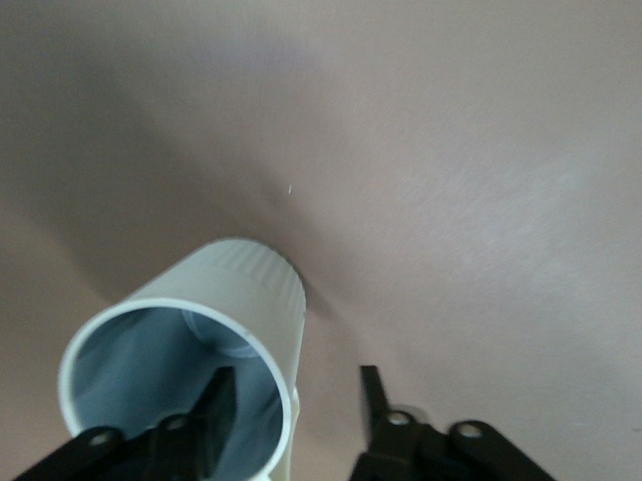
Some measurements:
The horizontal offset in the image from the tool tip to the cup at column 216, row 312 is 2.7 cm to the left.
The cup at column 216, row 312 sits 13.4 cm from the camera.
